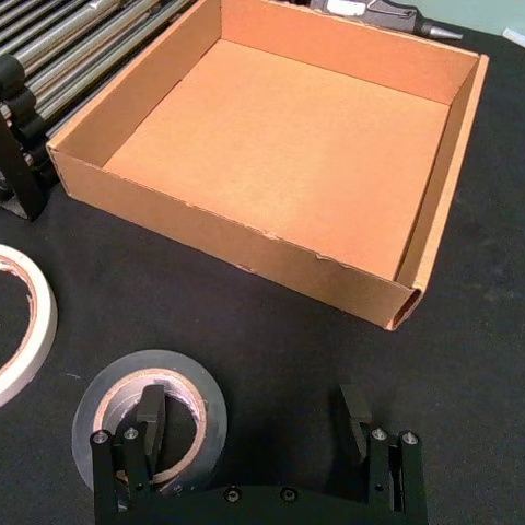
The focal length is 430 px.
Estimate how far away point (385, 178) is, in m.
0.267
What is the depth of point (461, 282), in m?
0.227
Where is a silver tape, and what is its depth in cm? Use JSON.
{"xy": [210, 387], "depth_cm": 18.0}
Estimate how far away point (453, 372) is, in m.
0.200
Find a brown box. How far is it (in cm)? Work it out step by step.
Position in the image: (245, 255)
Edges: (98, 93), (452, 197)
Size in the image = sqrt((452 - 98)^2 + (197 - 93)^2) = 369 px
Real size: about 20.2 cm
Depth = focal length * real size / size in the image = 430 * 20.2 / 369 = 23.5 cm
